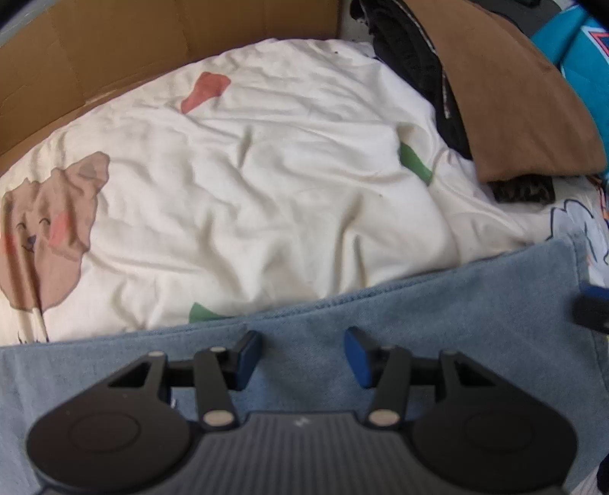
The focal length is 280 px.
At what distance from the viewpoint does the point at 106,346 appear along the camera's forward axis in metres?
0.143

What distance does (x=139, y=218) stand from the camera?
189 millimetres

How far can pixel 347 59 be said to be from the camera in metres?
0.286

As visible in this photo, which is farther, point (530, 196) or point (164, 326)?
point (530, 196)

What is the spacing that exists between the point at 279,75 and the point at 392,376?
0.318 meters

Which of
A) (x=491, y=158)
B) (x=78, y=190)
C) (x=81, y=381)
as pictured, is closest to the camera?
(x=81, y=381)

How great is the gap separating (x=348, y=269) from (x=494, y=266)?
0.356 ft

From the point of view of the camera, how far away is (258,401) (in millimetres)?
135

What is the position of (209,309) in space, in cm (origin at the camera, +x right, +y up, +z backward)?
(-5.4, -2.8, -15.8)

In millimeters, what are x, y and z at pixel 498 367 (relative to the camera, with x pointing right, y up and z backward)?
(124, -66, -135)

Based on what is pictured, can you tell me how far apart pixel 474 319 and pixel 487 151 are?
5.11 inches

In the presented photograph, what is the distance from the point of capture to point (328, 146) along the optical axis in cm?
21.6

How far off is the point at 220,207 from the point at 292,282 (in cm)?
7.8

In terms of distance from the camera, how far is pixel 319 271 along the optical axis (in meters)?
0.169

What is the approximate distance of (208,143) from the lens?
0.221 meters

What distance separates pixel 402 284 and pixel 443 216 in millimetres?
61

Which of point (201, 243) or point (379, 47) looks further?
point (379, 47)

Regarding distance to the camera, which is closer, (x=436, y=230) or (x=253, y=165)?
(x=436, y=230)

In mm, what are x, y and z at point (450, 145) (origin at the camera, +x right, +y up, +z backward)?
(134, 105, -210)

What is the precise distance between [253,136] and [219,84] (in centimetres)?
11.7

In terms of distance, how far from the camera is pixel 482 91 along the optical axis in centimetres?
15.8

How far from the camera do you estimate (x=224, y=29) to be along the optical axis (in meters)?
0.294

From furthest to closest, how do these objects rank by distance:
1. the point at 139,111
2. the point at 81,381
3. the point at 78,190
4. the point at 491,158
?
the point at 139,111, the point at 78,190, the point at 491,158, the point at 81,381
